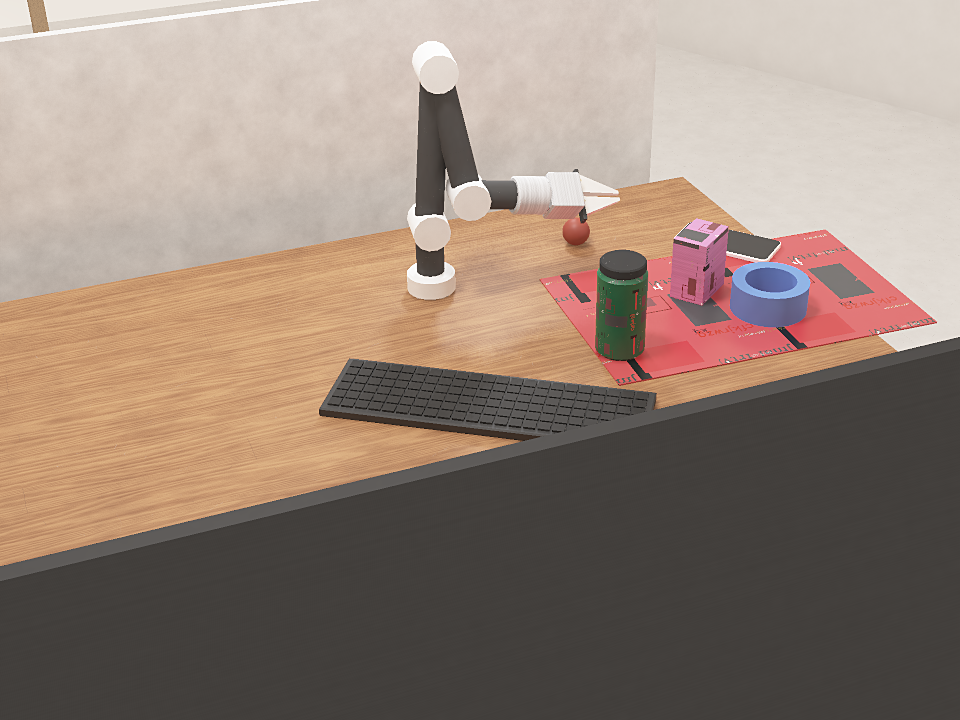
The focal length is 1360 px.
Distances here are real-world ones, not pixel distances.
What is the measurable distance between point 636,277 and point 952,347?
511mm

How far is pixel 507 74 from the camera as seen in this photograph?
2372mm

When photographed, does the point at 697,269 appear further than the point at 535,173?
No

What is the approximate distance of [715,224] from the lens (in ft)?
6.70

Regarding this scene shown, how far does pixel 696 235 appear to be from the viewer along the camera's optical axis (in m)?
2.01

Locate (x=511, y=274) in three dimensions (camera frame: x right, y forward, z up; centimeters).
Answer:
(5.0, 213.5, 13.5)

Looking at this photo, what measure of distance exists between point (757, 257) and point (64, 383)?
1.07 meters

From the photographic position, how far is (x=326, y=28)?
221.3 centimetres

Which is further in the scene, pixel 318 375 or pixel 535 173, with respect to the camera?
pixel 535 173

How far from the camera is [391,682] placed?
1367 mm

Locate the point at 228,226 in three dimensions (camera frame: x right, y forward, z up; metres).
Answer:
(-0.432, 2.325, 0.229)

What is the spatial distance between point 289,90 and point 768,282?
843 millimetres

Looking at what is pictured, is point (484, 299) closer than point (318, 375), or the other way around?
point (318, 375)

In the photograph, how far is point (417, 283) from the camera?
205.6 cm

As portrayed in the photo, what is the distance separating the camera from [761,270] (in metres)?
2.04

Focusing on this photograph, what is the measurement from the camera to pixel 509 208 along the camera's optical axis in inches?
79.21

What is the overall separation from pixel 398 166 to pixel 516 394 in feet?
2.34
